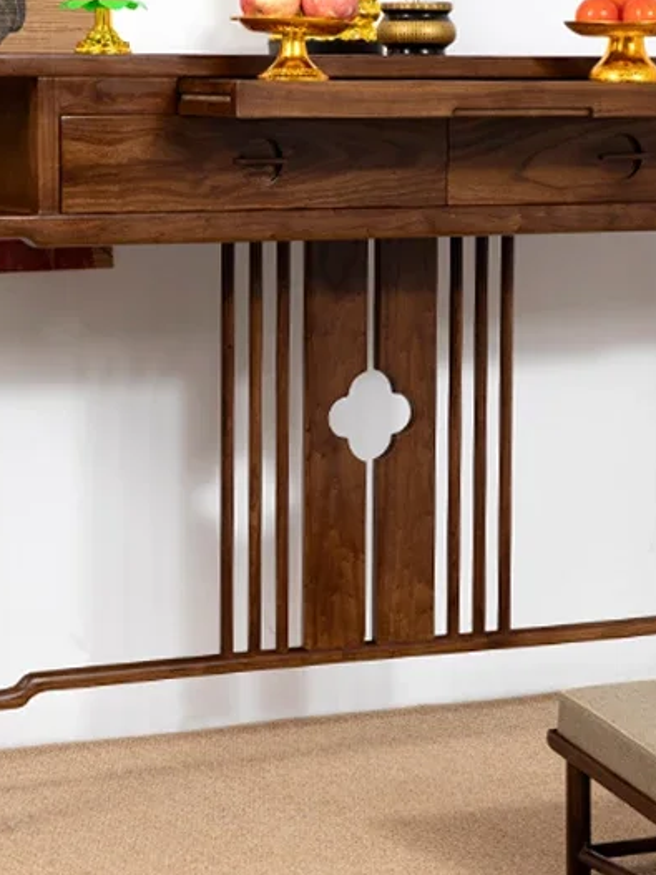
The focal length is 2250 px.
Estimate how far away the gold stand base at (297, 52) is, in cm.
283.4
